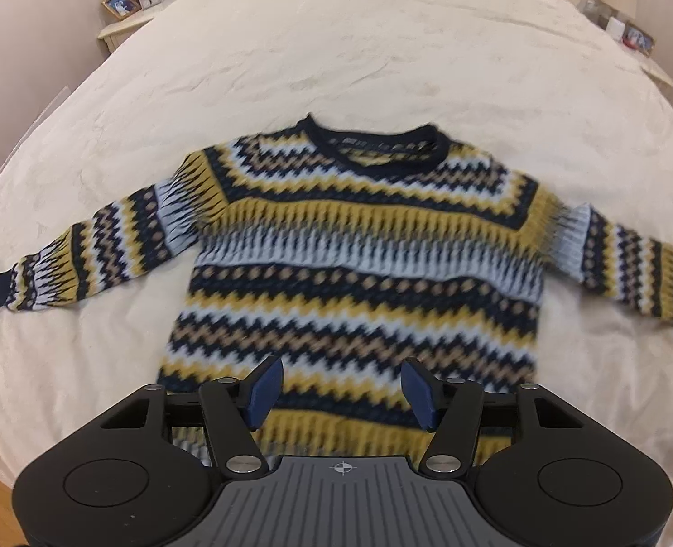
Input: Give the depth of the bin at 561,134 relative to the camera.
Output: bin not visible
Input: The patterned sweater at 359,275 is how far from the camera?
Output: 311 mm
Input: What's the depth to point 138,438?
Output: 61 mm
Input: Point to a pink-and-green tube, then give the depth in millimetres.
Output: no pink-and-green tube visible
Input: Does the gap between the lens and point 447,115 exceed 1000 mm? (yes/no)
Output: no
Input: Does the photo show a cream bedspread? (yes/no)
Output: yes
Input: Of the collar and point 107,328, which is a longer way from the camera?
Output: the collar
